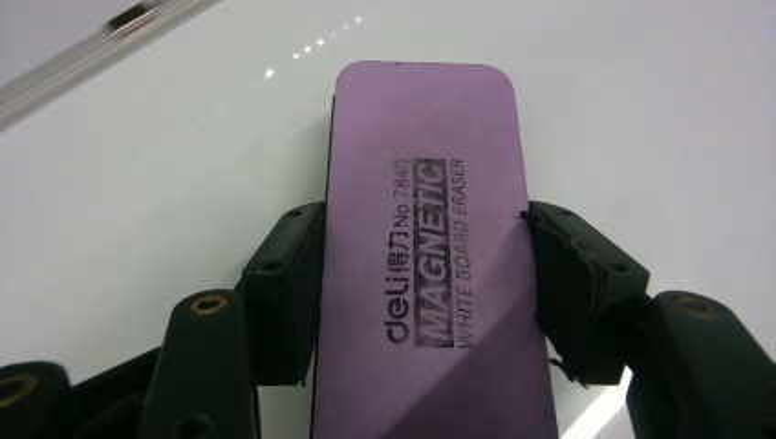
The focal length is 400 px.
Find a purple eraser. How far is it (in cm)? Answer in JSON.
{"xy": [432, 370], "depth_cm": 7.6}
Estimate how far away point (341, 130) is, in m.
0.10
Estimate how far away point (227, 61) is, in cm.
15.3
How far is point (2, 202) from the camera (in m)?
0.13
